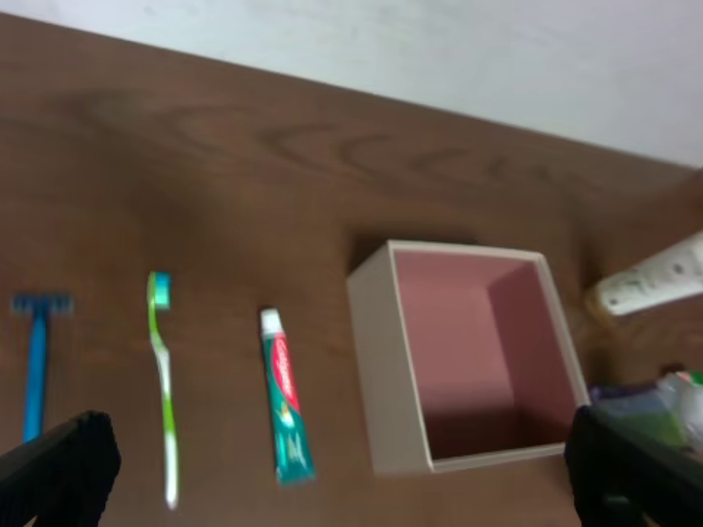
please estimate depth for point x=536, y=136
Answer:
about 31.1 in
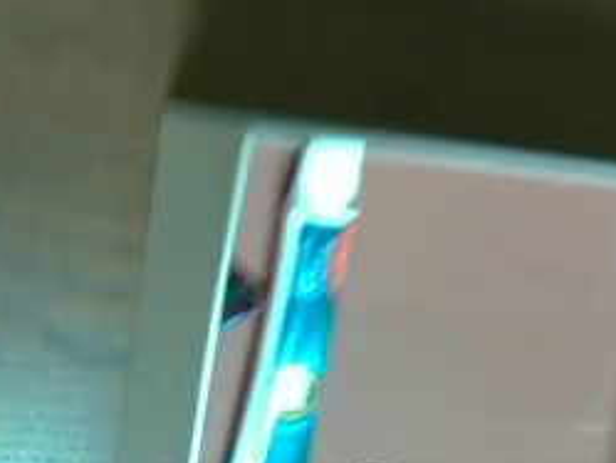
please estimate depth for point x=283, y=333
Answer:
about 9.6 in
